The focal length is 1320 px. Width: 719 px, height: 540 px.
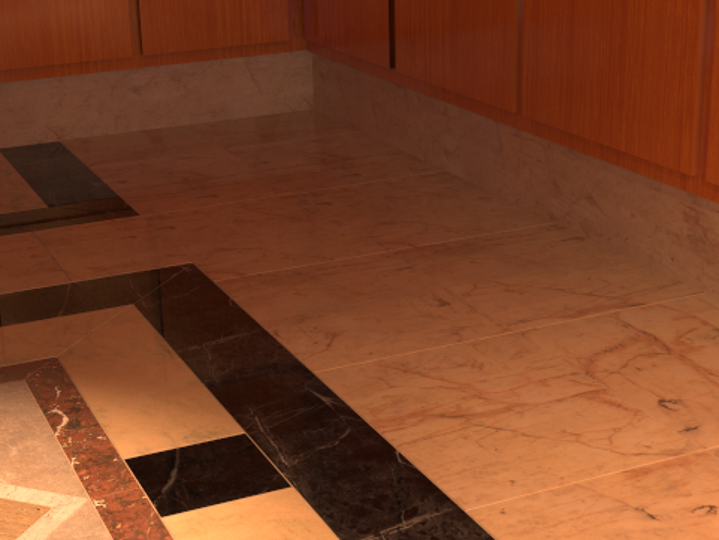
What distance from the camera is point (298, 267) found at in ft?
11.4

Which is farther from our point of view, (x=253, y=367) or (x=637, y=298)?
(x=637, y=298)

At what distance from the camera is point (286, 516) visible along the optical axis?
88.7 inches

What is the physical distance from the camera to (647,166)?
3314mm

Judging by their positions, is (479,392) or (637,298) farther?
(637,298)

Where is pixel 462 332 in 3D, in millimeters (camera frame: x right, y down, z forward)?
(234, 143, 3023)

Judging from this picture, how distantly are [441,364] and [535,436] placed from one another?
38 centimetres

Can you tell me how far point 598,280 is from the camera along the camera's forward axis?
333 cm

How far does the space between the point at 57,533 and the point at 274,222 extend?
177 cm

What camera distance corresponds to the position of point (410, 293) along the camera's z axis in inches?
129

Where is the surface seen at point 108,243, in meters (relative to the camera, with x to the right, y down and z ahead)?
(-0.71, -0.08, 3.71)

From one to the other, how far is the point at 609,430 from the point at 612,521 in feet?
1.13

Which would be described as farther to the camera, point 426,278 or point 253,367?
point 426,278

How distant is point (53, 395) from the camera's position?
9.00 feet

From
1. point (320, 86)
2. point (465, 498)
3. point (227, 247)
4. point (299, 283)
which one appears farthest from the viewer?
point (320, 86)

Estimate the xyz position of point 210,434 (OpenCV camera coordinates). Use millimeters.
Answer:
(-290, 318, 2556)

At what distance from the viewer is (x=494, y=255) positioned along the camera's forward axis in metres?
3.54

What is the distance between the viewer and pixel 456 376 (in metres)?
2.79

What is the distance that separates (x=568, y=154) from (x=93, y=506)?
1882mm

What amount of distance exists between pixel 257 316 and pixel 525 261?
2.52 feet

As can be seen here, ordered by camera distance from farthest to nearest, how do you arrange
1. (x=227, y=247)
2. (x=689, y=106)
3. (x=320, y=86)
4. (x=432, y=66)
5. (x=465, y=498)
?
(x=320, y=86) → (x=432, y=66) → (x=227, y=247) → (x=689, y=106) → (x=465, y=498)

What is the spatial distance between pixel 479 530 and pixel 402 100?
8.46 ft

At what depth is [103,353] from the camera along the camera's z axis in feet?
9.68
